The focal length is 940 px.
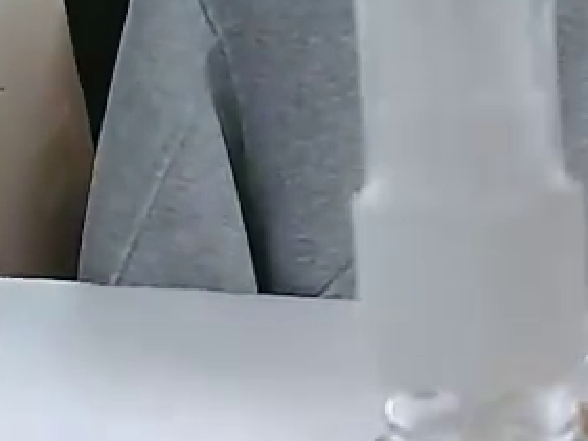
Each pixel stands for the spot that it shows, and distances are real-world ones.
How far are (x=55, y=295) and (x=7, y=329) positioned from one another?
1.37 inches

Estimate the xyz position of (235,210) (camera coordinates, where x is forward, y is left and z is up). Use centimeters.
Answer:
(51.6, 3.1, 0.5)

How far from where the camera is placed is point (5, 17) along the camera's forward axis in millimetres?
1333

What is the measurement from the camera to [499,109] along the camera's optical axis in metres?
0.074

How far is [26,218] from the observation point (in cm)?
143.0

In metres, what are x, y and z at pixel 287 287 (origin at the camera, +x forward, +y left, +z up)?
(0.540, 0.004, -0.038)

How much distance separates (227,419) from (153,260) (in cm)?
14.6

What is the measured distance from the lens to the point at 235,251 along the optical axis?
52.2 centimetres

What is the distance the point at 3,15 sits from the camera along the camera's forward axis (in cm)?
132.6

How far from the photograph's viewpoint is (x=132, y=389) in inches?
16.76

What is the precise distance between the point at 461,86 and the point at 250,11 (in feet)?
1.349

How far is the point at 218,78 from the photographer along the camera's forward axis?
498 mm

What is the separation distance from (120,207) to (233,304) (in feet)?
0.275

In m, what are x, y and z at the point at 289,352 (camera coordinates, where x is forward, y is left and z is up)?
(0.449, 0.002, -0.062)

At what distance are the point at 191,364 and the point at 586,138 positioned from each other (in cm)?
21.8

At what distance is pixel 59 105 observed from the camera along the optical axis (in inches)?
59.49

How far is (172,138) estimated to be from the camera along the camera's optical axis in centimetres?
50.5
